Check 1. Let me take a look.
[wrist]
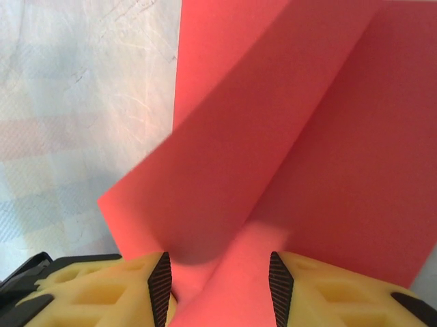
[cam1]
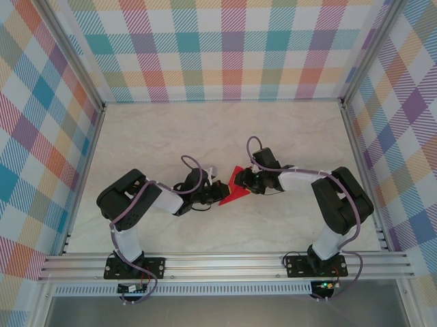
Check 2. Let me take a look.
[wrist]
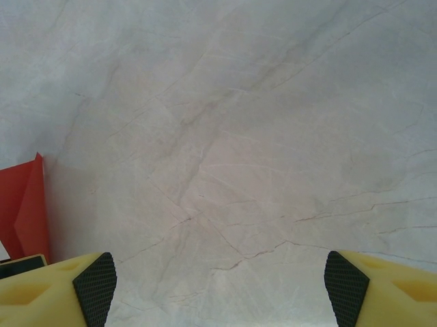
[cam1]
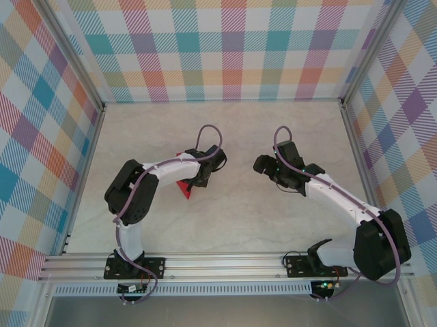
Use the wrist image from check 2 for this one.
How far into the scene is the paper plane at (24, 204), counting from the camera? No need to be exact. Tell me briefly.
The paper plane at (24, 204) sits about 30 cm away.
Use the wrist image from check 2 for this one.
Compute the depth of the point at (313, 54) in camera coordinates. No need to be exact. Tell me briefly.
Roughly 18 cm.
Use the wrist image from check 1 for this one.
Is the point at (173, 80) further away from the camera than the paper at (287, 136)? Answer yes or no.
Yes.
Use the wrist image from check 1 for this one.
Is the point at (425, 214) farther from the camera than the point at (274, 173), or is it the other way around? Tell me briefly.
The point at (274, 173), I'd say.
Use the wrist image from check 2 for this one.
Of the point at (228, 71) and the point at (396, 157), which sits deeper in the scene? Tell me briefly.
I think the point at (228, 71).
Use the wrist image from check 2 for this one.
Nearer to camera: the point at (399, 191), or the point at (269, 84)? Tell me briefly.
The point at (399, 191) is in front.
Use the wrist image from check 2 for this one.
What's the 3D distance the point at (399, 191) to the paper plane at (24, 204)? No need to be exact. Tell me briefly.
My estimate is 36 cm.
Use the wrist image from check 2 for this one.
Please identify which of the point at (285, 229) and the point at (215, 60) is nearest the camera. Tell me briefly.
Should be the point at (285, 229).
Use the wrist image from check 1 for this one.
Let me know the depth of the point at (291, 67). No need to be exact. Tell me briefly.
It's about 8 cm away.
